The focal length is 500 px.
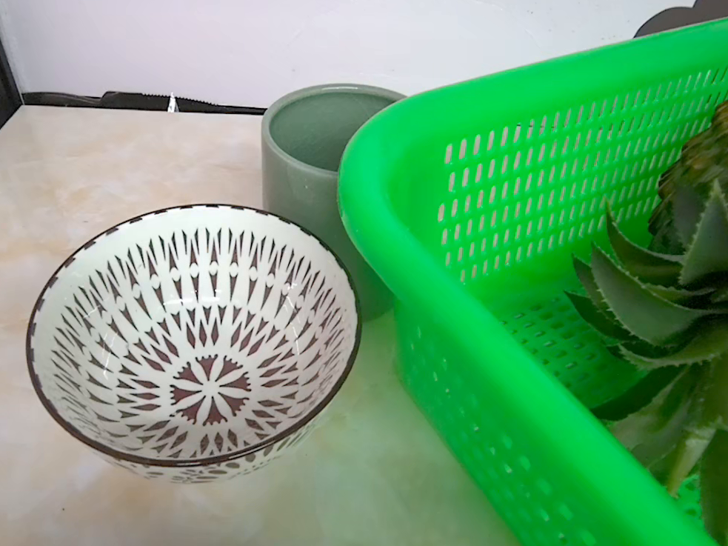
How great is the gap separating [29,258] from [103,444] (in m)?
0.178

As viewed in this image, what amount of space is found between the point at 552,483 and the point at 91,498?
0.508ft

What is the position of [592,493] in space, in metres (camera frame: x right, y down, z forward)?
(0.042, 0.039, 0.099)

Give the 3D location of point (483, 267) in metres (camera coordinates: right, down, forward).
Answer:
(0.054, -0.001, 0.254)

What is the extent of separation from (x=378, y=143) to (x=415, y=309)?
6.7 cm

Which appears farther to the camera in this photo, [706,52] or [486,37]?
[486,37]

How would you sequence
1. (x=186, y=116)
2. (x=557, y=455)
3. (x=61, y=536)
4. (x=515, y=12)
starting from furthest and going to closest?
1. (x=515, y=12)
2. (x=186, y=116)
3. (x=61, y=536)
4. (x=557, y=455)

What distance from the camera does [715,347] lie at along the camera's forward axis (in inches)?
6.67

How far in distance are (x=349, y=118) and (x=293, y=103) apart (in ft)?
0.104

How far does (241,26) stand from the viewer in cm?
38.8

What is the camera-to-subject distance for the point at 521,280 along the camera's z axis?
27.3cm

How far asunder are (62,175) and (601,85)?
304 millimetres

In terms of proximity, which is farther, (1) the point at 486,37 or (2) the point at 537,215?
(1) the point at 486,37

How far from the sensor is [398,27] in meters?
0.403

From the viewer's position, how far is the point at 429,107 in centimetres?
20.0

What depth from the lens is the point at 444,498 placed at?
189 millimetres

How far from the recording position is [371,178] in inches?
6.36

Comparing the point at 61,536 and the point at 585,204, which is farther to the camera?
the point at 585,204

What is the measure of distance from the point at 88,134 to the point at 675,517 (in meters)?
0.380

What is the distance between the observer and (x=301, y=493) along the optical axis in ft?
0.592

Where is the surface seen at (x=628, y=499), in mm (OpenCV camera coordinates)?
(47, 39, 97)

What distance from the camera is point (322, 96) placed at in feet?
0.790

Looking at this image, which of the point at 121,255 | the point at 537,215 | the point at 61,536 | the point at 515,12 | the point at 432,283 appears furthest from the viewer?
the point at 515,12
